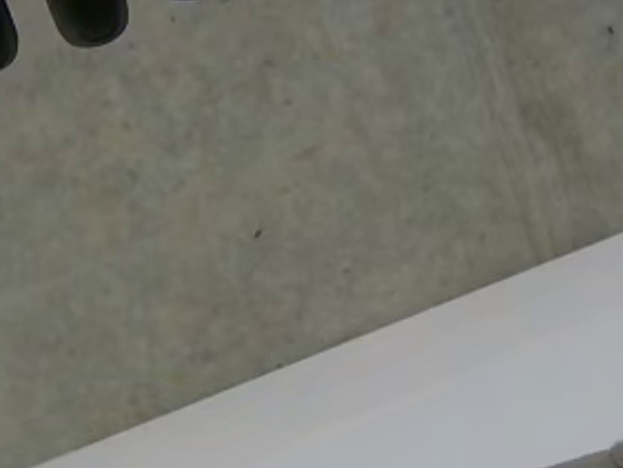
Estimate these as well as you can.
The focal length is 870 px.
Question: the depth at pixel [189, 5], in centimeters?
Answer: 62.5 centimeters

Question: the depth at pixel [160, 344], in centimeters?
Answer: 63.9 centimeters

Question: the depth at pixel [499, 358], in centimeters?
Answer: 51.4 centimeters

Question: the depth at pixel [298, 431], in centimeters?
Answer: 51.1 centimeters

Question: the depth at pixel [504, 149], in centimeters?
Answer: 66.7 centimeters

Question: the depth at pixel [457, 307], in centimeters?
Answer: 64.5 centimeters

